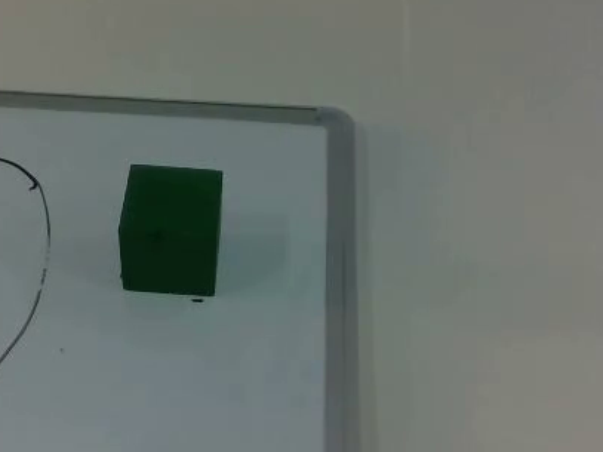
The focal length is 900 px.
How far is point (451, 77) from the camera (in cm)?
62.2
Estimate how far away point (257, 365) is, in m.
0.458
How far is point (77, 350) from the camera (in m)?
0.466
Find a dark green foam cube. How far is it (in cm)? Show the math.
Position in the image: (171, 214)
Opposite edges: (165, 292), (174, 168)
Span in pixels = sqrt((174 - 165)^2 + (292 - 168)^2) = 124 px
Physical span ≈ 6.7 cm
Depth = focal length * physical span / span in pixels = 900 * 6.7 / 124 = 48.6 cm
